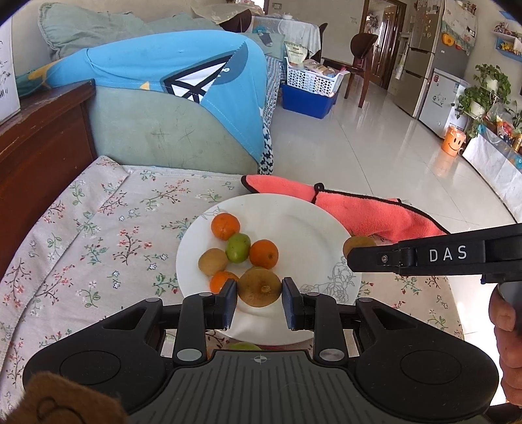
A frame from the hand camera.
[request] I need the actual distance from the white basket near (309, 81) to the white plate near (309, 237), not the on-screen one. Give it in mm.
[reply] about 1562 millimeters
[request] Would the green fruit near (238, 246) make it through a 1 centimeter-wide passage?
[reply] no
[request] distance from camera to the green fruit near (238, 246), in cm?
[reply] about 25.5 centimeters
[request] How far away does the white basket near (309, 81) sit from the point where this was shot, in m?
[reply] about 1.459 meters
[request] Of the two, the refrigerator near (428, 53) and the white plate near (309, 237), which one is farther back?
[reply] the refrigerator
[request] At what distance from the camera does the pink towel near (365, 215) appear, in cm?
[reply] about 30.7 centimeters
